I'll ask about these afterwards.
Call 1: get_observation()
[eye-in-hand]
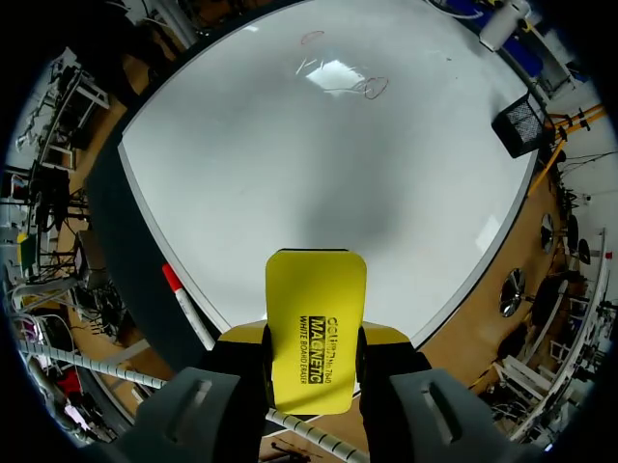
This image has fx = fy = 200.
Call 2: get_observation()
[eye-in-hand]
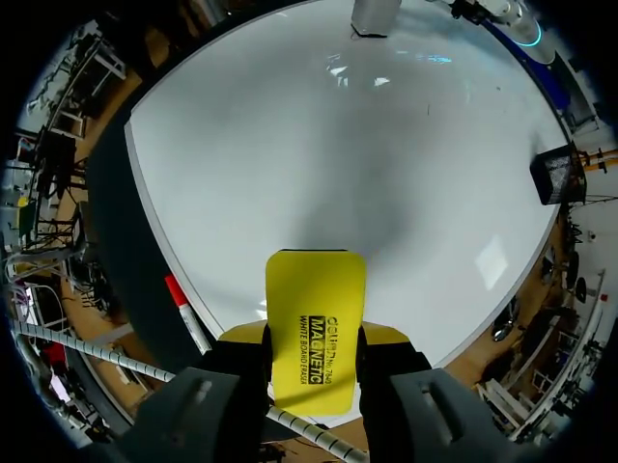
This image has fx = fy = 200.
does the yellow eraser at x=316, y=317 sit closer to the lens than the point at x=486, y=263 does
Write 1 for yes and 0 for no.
1
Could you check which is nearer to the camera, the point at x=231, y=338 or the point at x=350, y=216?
point at x=231, y=338
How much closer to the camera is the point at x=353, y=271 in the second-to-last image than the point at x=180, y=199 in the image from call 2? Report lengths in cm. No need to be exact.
10
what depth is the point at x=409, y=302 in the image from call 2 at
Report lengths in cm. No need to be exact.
18
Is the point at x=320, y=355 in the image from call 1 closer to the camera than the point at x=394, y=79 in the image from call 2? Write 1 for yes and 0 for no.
1
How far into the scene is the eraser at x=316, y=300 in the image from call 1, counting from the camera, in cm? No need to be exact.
9
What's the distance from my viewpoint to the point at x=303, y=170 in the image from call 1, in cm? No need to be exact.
21
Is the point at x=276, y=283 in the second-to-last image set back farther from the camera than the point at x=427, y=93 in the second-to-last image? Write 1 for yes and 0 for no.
0
